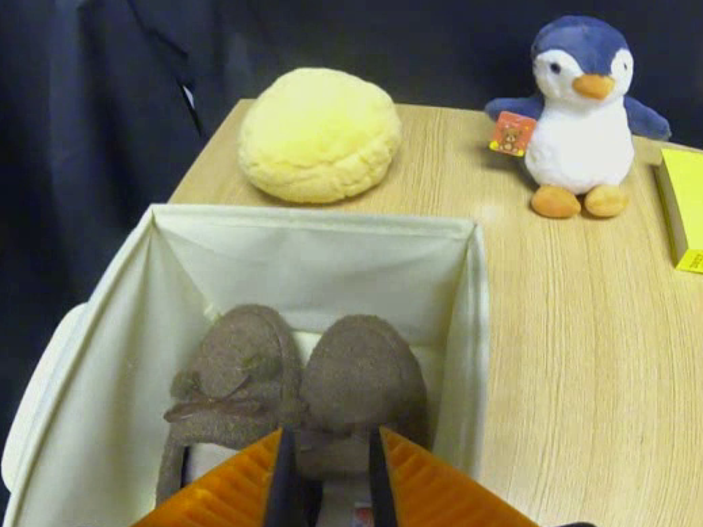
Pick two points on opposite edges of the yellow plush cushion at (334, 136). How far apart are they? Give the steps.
True size ≈ 16.1 cm
Edge pixels: (237, 136), (401, 136)
Size in the image = 401 − 237 = 164 px
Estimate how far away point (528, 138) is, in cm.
40.2
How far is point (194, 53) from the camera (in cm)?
72.2
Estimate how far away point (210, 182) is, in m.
0.521
